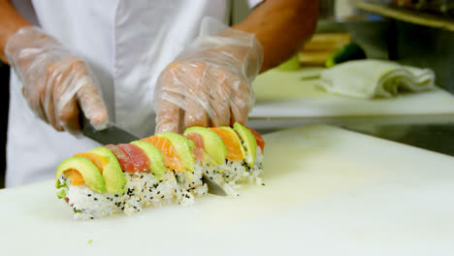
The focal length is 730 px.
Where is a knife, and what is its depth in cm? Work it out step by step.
Pixel: (126, 138)
Edge pixels: (81, 120), (225, 192)
Size in the image = √((225 − 81)² + (192 − 120)²) = 161 px
Physical size ≈ 17.0 cm
Depth = focal length × physical size ÷ size in the image = 730 × 17.0 ÷ 161 = 77.1 cm
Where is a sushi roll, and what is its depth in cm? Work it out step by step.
Pixel: (158, 170)
Edge pixels: (57, 191), (261, 148)
Size in the image = √((261 − 57)² + (191 − 148)²) = 208 px
Physical size ≈ 19.6 cm
Depth = focal length × physical size ÷ size in the image = 730 × 19.6 ÷ 208 = 68.8 cm
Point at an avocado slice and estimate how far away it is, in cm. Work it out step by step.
Pixel: (83, 171)
Edge pixels: (60, 163), (105, 183)
Size in the image = √((105 − 60)² + (183 − 163)²) = 49 px
Physical size ≈ 4.3 cm
Depth = focal length × physical size ÷ size in the image = 730 × 4.3 ÷ 49 = 64.1 cm
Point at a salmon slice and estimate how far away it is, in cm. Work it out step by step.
Pixel: (166, 152)
Edge pixels: (151, 136), (183, 171)
Size in the image = √((183 − 151)² + (171 − 136)²) = 47 px
Physical size ≈ 4.5 cm
Depth = focal length × physical size ÷ size in the image = 730 × 4.5 ÷ 47 = 69.9 cm
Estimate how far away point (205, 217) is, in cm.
66.8
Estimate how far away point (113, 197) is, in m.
0.668
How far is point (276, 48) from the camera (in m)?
0.894
